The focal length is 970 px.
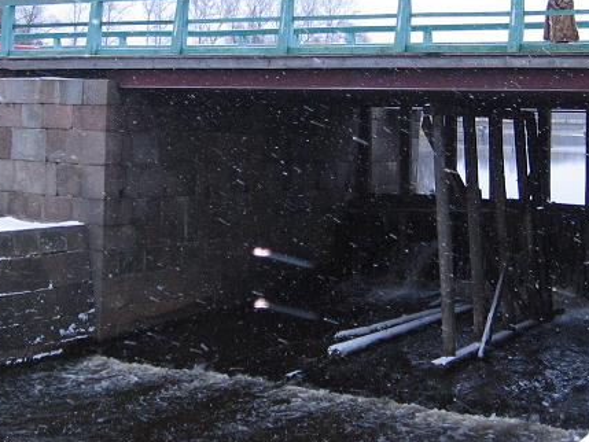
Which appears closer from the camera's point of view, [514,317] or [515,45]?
[515,45]

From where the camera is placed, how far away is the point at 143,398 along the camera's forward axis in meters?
13.3

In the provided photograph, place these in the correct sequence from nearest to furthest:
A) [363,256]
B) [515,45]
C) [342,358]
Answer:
[515,45] < [342,358] < [363,256]

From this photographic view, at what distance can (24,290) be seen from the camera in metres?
15.1

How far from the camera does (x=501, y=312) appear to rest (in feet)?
56.0

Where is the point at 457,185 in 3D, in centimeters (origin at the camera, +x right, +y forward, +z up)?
(323, 1914, 69)

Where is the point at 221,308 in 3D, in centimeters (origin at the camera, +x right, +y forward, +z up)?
(-142, 1919, -170)

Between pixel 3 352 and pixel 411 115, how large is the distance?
1437 centimetres

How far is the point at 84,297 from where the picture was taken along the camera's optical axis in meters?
16.2

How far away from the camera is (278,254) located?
68.5 ft

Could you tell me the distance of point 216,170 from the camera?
1869 cm

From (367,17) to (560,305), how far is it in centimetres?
789

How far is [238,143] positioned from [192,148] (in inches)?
60.2

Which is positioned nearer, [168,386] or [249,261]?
[168,386]

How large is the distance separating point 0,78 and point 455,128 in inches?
344

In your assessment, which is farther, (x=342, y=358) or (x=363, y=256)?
(x=363, y=256)

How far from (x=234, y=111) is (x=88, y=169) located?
155 inches

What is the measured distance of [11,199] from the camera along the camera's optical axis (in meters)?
17.2

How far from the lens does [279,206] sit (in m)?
20.9

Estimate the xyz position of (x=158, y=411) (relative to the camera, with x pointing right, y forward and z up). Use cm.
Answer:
(-176, 1279, -245)

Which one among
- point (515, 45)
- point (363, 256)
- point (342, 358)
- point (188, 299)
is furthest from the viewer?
point (363, 256)

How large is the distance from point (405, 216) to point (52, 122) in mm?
8881

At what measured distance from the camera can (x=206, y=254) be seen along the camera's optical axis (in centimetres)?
1863
